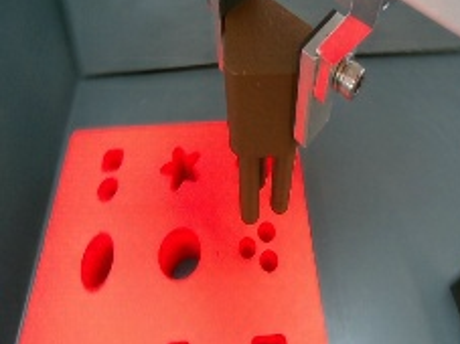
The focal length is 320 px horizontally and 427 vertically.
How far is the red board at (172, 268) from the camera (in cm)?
26.2
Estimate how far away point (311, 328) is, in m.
0.24
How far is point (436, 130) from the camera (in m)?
0.39
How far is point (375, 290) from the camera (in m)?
0.30
